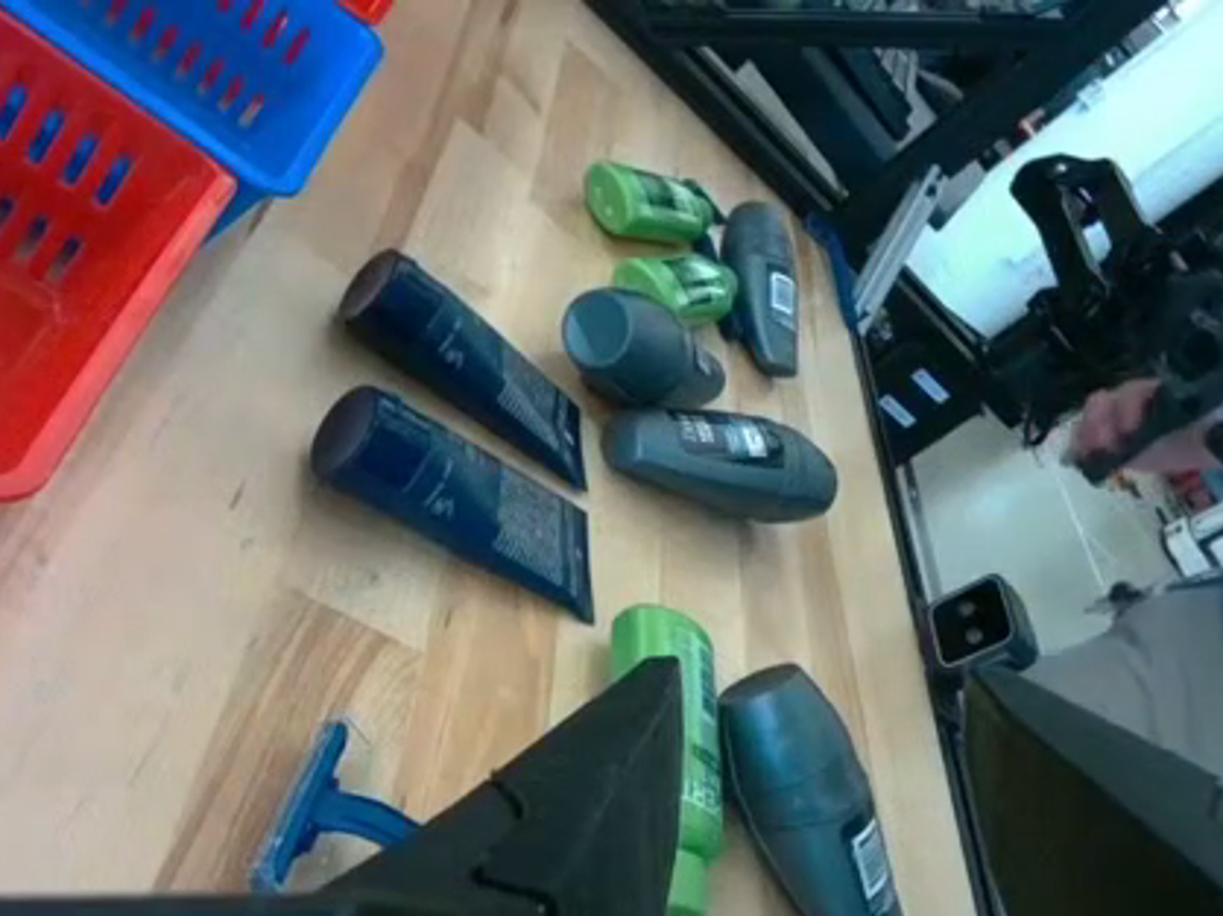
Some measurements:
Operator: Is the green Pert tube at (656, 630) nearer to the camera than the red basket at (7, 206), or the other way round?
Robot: the red basket
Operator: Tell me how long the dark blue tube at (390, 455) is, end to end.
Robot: 8.2 cm
